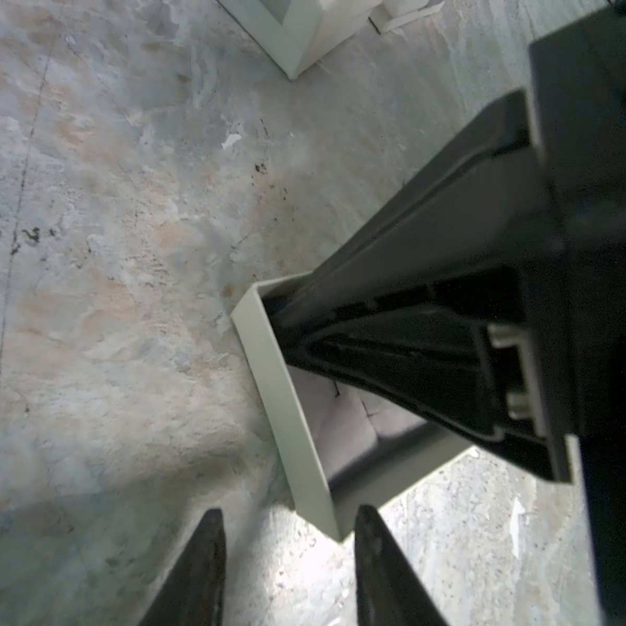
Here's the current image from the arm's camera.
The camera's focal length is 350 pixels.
> Alignment to the open white jewelry box located at x=283, y=395, two components please: lateral and vertical. [meters] Count right and up as positive.
-0.001, 0.017
> How far forward must the end effector still travel before its fingertips come level with the open white jewelry box located at x=283, y=395 (meters)?
0.028
